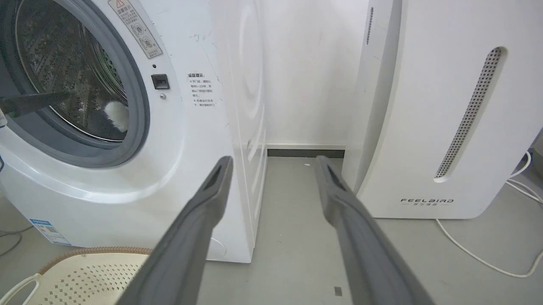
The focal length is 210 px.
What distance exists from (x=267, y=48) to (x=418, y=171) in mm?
589

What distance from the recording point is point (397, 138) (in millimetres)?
465

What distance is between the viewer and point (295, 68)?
0.740 meters

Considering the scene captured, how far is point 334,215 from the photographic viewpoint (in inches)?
3.39

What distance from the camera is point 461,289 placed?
0.468 meters

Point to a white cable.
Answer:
(478, 257)

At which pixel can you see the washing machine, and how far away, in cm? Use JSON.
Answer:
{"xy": [186, 148], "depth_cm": 34.3}

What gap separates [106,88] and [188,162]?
28.6cm

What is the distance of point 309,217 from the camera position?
0.673 m

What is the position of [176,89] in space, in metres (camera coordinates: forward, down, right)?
(0.308, -0.090, -0.139)

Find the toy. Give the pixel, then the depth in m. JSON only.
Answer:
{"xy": [115, 116], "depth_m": 0.457}

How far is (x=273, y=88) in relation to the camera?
79.0 cm

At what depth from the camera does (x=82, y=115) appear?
1.554ft

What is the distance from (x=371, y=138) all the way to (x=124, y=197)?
588 mm

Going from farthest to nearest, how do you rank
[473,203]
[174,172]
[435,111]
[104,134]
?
[473,203] > [104,134] > [435,111] > [174,172]

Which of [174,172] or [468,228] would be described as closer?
[174,172]

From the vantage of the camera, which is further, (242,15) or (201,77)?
(242,15)

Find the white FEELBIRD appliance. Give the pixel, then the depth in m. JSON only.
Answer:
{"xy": [445, 127], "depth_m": 0.434}

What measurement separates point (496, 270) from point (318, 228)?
455mm

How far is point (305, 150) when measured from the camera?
3.050ft

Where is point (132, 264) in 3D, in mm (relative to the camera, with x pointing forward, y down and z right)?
(448, 253, -304)
